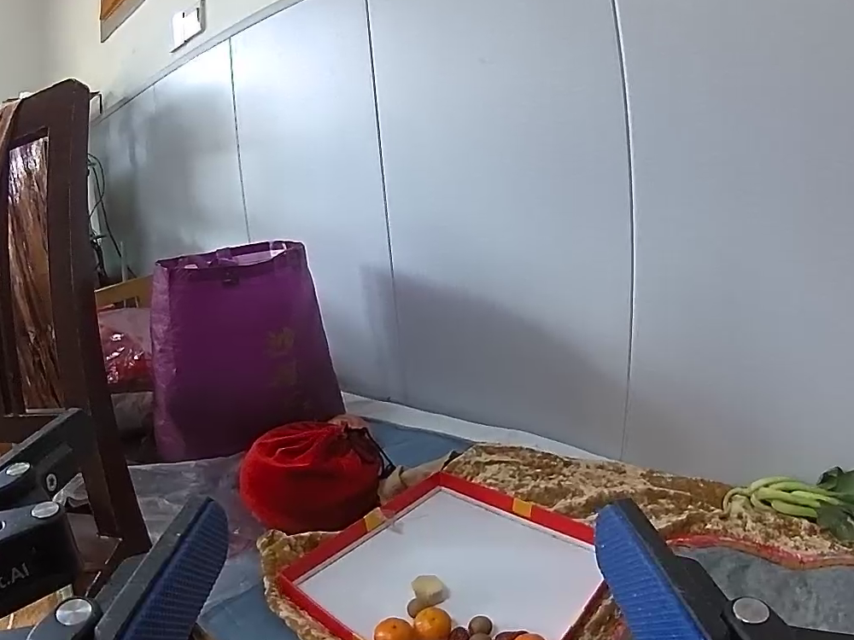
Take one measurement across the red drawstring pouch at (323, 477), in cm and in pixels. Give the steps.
Actual span ≈ 17.4 cm
Endpoints: (239, 477), (380, 477)
Apparent span = 380 − 239 = 141 px
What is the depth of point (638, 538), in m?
0.103
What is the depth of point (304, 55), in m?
0.820
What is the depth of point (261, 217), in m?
1.024
